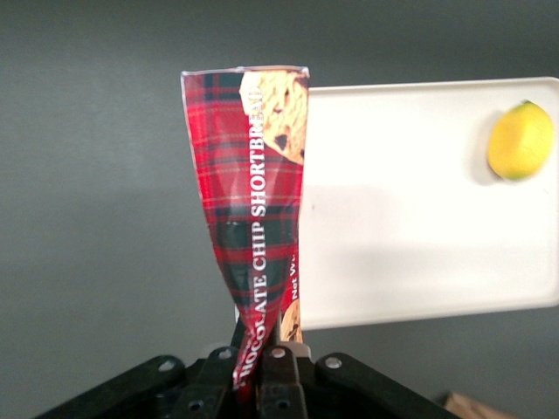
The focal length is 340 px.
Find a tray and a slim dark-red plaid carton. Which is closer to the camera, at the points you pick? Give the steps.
Tray: at (414, 233), depth ~ 39.7 cm
Slim dark-red plaid carton: at (245, 113), depth ~ 9.6 cm
Compare the depths: 9.6 < 39.7
Closer to the camera: slim dark-red plaid carton
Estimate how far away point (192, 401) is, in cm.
8.6
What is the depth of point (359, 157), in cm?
38.5
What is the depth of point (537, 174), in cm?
40.2
